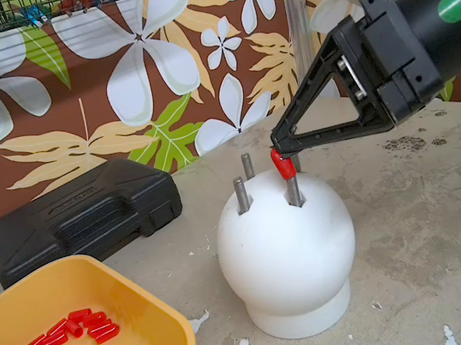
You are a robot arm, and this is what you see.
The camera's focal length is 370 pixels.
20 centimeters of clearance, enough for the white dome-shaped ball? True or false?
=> true
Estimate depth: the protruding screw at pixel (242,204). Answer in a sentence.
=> The camera sees the protruding screw at pixel (242,204) at a depth of 28 centimeters.
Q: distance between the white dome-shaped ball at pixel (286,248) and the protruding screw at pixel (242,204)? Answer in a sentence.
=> The vector from the white dome-shaped ball at pixel (286,248) to the protruding screw at pixel (242,204) has a length of 5 centimeters.
